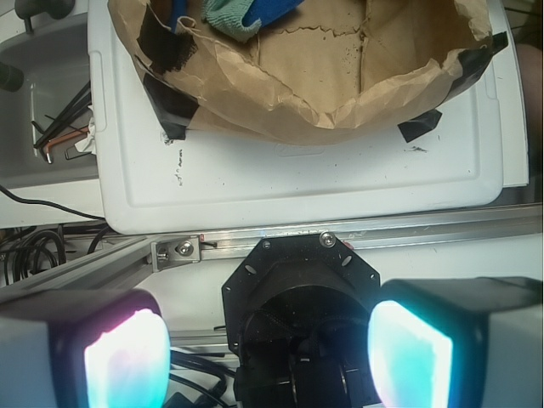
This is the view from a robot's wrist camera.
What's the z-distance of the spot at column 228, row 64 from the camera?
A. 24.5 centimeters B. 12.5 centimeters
B

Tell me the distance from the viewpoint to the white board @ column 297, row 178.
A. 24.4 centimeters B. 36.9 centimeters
A

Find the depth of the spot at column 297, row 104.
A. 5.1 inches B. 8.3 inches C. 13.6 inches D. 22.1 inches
A

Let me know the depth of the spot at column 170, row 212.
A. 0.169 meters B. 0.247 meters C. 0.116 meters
B

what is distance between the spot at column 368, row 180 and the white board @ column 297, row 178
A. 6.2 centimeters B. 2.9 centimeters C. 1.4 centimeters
A

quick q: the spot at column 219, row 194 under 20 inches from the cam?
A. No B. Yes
B

